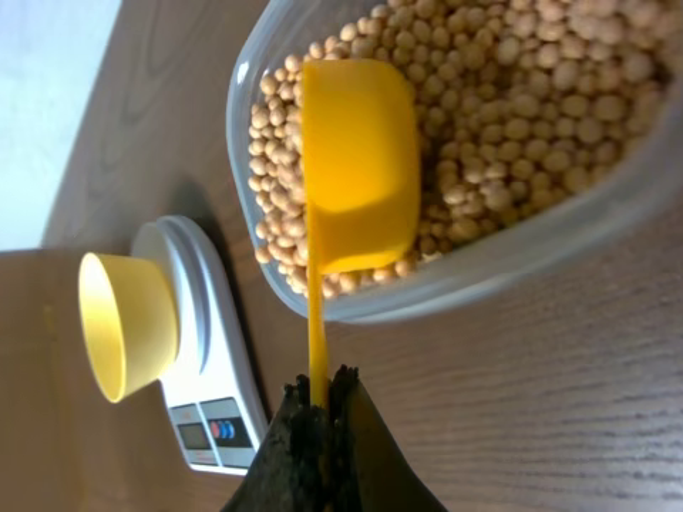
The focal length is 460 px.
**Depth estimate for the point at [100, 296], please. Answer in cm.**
Approx. 38.0 centimeters.

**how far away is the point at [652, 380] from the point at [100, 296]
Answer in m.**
Approx. 0.379 meters.

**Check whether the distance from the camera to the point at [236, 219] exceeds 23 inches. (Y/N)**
N.

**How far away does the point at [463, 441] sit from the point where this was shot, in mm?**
Approx. 214 millimeters.

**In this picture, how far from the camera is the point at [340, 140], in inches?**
Approx. 5.0 inches.

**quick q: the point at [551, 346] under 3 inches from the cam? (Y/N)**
N.

